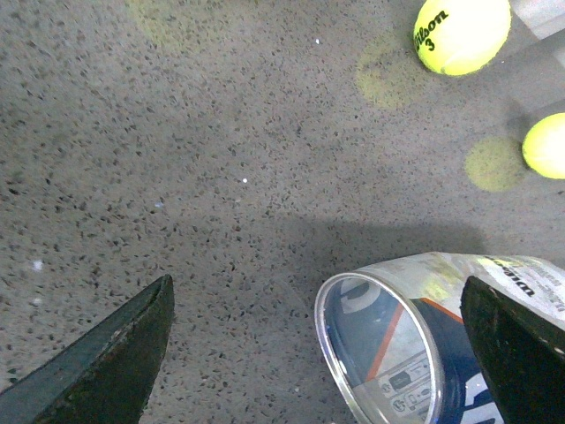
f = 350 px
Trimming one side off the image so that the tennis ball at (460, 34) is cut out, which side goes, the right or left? Right
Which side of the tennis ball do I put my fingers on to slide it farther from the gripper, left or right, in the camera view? Left
